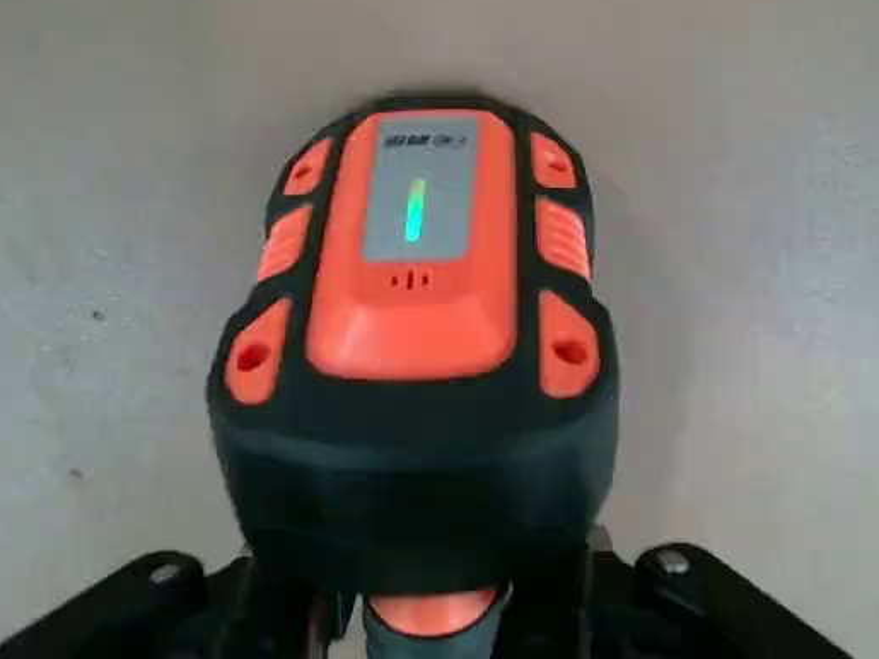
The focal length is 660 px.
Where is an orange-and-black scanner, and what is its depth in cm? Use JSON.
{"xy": [413, 381], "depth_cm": 10.1}
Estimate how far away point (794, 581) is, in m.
0.20
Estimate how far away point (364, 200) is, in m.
0.13
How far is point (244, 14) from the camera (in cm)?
15.7
